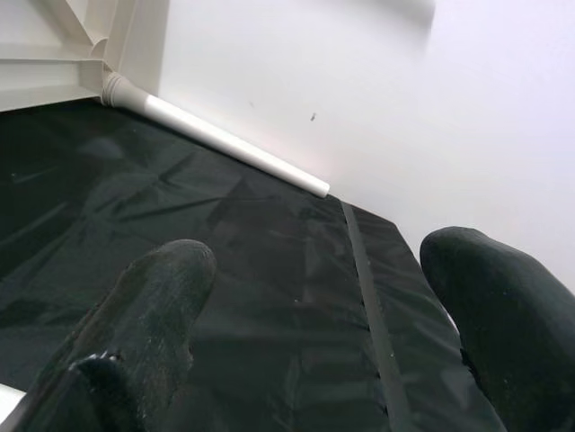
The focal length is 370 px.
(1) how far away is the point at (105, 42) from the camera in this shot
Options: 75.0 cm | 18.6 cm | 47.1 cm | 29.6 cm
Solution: 47.1 cm
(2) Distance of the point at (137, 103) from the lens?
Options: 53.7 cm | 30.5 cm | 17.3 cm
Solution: 53.7 cm
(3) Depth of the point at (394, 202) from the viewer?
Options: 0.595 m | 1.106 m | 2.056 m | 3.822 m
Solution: 0.595 m
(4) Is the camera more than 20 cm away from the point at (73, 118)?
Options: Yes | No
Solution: Yes
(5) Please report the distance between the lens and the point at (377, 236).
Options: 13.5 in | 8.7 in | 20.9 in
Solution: 20.9 in
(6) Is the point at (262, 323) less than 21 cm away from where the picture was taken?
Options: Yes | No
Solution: No
